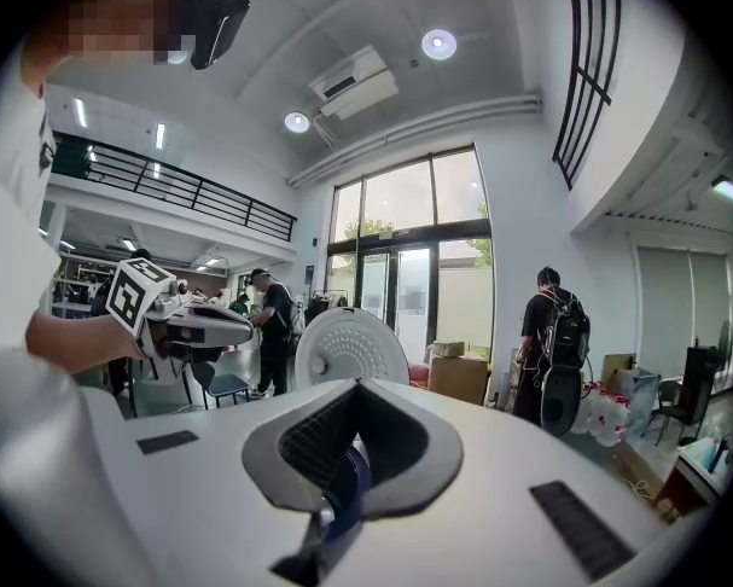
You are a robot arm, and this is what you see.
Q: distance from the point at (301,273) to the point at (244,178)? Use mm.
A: 2784 mm
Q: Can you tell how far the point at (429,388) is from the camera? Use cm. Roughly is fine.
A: 161 cm
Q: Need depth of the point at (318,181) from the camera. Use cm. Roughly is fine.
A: 446 cm
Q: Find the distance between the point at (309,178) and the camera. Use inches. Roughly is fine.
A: 167 in
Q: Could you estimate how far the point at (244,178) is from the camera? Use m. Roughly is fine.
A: 3.44 m
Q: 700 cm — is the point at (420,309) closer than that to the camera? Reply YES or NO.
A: YES
